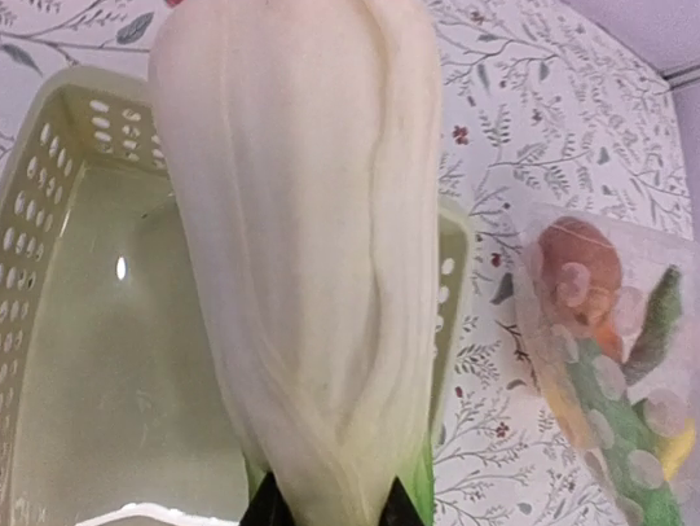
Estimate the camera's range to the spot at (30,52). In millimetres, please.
193 millimetres
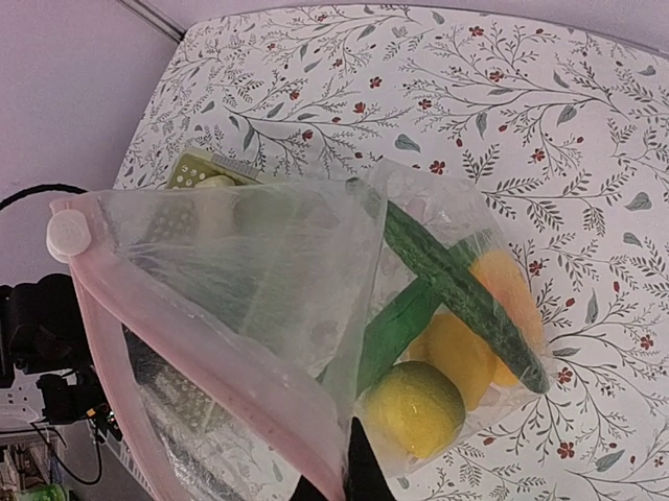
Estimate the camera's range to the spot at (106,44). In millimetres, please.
547 millimetres
